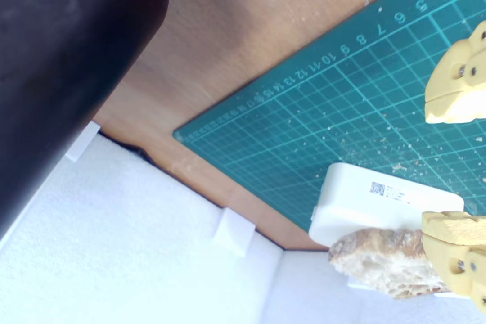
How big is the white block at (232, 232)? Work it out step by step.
Real size ≈ 7.2 cm
Edges: (225, 247), (242, 216)
Size in the image = √((242 − 225)² + (247 − 216)²) = 35 px
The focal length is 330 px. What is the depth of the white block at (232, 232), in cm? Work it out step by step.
Distance = focal length × real size / size in the image = 330 × 7.2 / 35 = 67.9 cm
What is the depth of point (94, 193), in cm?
54.7
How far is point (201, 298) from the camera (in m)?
0.620
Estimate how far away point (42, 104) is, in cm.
16.8
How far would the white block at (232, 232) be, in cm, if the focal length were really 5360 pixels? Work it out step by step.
Distance = focal length × real size / size in the image = 5360 × 7.2 / 35 = 1102.6 cm
